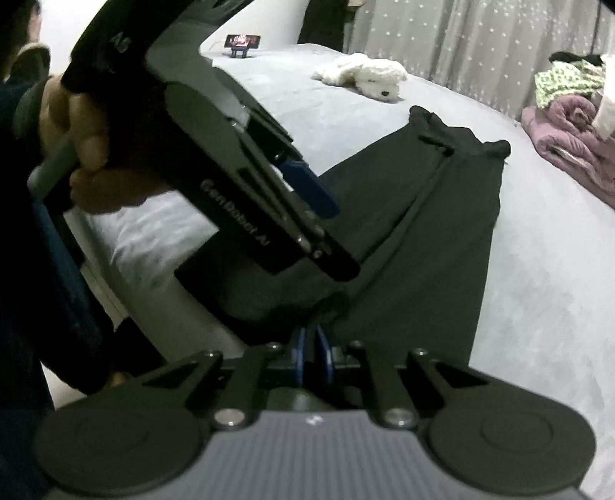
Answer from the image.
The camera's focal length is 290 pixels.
<question>Tell me how far into the scene the point at (350,63) sits, measured from the camera. (Unit: mm) No need to be exact.</question>
<answer>~627 mm</answer>
<question>Of the two, the point at (521,148) and the point at (406,57), which is closest to the camera?</question>
<answer>the point at (521,148)</answer>
<question>Estimate the distance from the camera to the point at (238,300). (Unit: mm) No need to be exact.</question>
<answer>~184 mm</answer>
<question>When you look at this picture and think about how far things are from the camera, which would you say is nearer, the point at (416,112) or the point at (439,320)?</question>
<answer>the point at (439,320)</answer>
<question>Depth of the point at (235,130) from the viewer? (Unit: mm) No need to be exact.</question>
<answer>~115 mm</answer>
<question>Please compute the straight-line distance between the point at (439,320) and the point at (406,57). (Unit: mm) No need to be exact.</question>
<answer>~2741 mm</answer>
<question>In the actual world, the point at (521,148) is how far from the point at (350,63)? (Unit: mm) No need to be exact.</question>
<answer>~585 mm</answer>
